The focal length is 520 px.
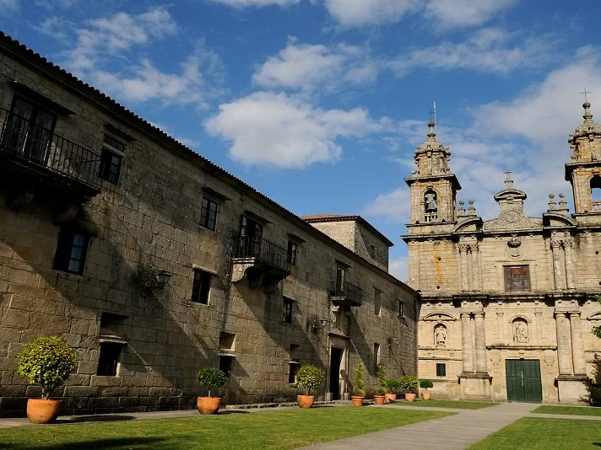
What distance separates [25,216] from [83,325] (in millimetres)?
3121

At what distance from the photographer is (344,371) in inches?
1085

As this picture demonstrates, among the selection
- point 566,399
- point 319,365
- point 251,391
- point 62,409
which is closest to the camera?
point 62,409

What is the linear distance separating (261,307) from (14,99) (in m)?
12.0

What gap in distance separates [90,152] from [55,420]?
669cm

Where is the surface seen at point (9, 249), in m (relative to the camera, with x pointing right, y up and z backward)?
(-6.54, -0.56, -11.29)

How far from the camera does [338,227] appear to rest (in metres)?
35.6

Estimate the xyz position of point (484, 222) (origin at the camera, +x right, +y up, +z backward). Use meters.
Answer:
(14.09, 0.16, -40.55)

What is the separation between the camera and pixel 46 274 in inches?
477

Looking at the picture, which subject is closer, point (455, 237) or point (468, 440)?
point (468, 440)

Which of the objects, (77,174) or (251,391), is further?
(251,391)

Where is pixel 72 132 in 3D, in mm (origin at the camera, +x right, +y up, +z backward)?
(-5979, 2420, -13223)

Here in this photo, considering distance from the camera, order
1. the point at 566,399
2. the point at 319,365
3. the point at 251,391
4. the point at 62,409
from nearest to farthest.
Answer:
the point at 62,409 < the point at 251,391 < the point at 319,365 < the point at 566,399

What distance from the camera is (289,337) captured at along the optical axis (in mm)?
22853

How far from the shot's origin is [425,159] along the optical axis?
44.0 metres

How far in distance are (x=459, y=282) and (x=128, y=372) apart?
101 ft

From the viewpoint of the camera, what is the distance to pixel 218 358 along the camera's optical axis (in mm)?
17836

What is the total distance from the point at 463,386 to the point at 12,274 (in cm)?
3331

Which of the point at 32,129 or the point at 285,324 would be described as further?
the point at 285,324

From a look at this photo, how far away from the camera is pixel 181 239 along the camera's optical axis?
16573 mm

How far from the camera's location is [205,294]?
58.2ft

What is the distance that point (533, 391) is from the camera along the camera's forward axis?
119ft

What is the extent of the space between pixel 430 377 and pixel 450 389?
1.56 meters
